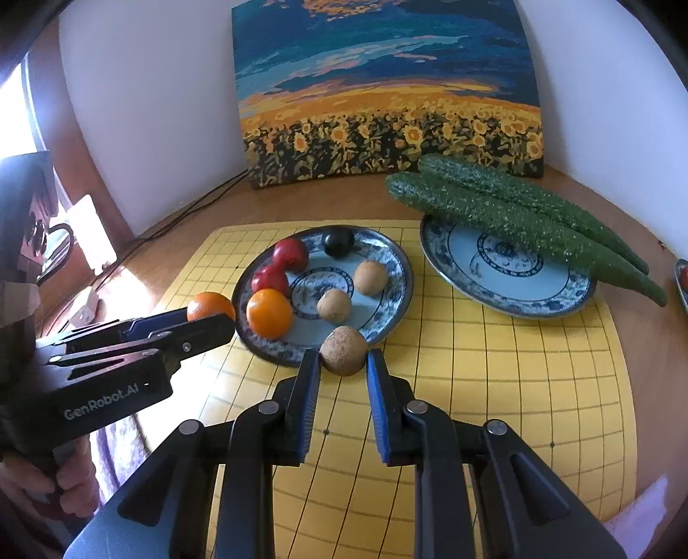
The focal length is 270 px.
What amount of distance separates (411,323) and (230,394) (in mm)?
140

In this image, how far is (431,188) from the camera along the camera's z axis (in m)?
0.21

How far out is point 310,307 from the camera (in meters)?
0.20

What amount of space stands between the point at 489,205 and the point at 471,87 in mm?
251

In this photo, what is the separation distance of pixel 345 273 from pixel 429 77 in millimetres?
322

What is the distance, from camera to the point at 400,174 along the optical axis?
230mm

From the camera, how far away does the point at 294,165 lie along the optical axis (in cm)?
38.3

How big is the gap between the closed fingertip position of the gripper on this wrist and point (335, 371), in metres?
0.02

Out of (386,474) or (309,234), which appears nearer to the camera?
(386,474)

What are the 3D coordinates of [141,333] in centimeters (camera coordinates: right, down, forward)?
(-12.7, 2.8, 12.7)

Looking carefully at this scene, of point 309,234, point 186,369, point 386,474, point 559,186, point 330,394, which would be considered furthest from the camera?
point 559,186

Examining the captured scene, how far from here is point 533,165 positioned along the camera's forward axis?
0.991 ft

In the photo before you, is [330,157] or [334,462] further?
[330,157]

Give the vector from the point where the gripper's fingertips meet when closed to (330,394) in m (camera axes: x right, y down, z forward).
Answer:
(-0.010, 0.030, 0.028)

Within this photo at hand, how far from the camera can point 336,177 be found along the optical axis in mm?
385

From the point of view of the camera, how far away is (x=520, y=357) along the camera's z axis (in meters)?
0.15

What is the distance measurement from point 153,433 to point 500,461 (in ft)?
0.74

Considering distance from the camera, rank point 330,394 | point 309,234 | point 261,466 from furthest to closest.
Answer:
point 309,234 > point 330,394 > point 261,466

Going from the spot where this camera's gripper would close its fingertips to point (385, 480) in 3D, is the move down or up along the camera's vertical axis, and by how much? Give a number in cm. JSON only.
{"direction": "down", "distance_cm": 6.8}

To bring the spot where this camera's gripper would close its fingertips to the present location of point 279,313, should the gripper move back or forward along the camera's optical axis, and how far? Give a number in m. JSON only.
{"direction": "forward", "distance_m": 0.044}

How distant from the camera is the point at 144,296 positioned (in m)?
0.27

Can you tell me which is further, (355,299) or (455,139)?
(455,139)

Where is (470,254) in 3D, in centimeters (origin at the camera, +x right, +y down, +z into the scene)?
(10.9, -3.0, 21.1)

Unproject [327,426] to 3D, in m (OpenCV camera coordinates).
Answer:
(-0.011, 0.082, 0.143)

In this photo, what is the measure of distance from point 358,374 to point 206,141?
501 mm

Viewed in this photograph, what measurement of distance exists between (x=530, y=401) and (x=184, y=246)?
431 millimetres

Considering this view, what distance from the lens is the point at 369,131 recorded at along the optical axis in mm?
338
